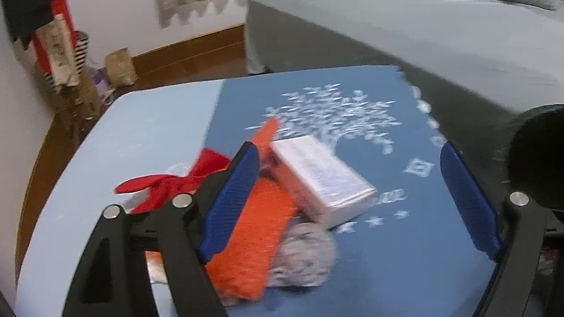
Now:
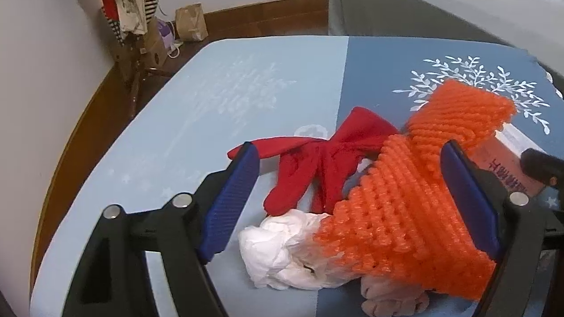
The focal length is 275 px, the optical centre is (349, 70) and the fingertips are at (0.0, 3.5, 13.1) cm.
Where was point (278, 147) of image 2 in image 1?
[143, 183]
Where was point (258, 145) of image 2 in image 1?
[128, 184]
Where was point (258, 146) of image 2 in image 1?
[126, 184]
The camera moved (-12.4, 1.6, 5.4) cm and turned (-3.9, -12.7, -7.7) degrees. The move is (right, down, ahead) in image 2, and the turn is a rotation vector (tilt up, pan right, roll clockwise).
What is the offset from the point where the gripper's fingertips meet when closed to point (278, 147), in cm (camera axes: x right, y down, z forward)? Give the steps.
Same point in image 1: (143, 183)
Lens distortion: too large to triangulate
Depth by eye ≈ 21.1 cm
Right of the camera ≈ -5.7 cm
Down from the camera ≈ 6.2 cm
Offset = (right, down, depth) - fingertips = (-5.7, 6.2, 21.1) - (0.0, 3.5, 13.1) = (-5.7, 2.7, 8.0) cm
Between the fingers? no
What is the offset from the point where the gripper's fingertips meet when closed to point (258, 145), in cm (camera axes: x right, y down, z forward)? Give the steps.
Same point in image 1: (128, 184)
Lens distortion: too large to triangulate
Depth by eye ≈ 21.2 cm
Right of the camera ≈ -7.5 cm
Down from the camera ≈ 6.2 cm
Offset = (right, down, depth) - fingertips = (-7.5, 6.2, 21.2) - (0.0, 3.5, 13.1) = (-7.5, 2.7, 8.1) cm
Between the fingers? no
